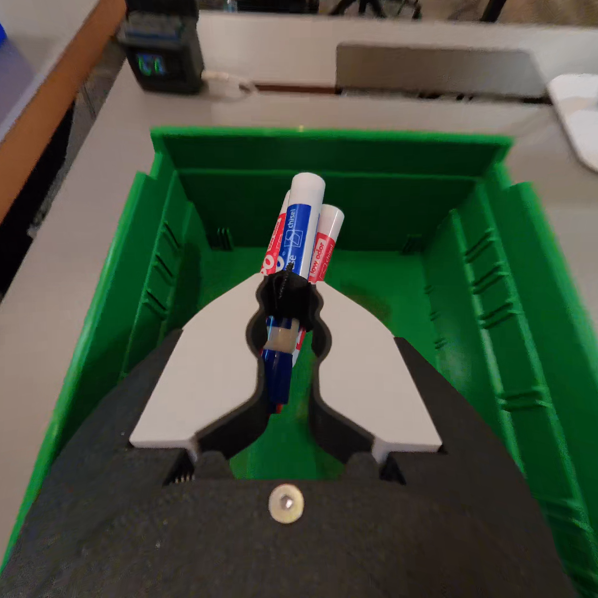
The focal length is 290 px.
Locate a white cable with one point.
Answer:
(217, 75)

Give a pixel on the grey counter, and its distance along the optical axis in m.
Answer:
(56, 296), 0.234 m

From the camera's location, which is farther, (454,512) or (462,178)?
(462,178)

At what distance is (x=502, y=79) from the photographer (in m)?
0.38

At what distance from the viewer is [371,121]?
0.34 meters

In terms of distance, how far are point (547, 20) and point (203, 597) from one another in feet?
9.62

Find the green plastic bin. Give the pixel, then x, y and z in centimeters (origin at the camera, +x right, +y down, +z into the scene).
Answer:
(470, 296), at (11.0, -0.2, 19.1)

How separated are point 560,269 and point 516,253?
0.03 metres

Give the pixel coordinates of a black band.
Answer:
(288,296)

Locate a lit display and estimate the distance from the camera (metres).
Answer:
[158, 60], 0.316 metres

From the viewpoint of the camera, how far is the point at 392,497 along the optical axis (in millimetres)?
51

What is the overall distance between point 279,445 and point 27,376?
0.19 metres

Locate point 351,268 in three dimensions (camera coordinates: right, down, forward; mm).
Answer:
(45, -26, 254)

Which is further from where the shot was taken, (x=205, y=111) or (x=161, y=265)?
(x=205, y=111)

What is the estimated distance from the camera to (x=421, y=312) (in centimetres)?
23.9

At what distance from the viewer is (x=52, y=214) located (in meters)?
0.27

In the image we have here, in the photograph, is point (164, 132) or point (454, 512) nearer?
point (454, 512)

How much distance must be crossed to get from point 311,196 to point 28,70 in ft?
1.19

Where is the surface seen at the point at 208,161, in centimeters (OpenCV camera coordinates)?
(-5.8, -8.7, 18.6)

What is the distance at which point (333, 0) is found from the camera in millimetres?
1905

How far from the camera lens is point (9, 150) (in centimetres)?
25.7

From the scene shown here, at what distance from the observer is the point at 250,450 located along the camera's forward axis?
0.19 m
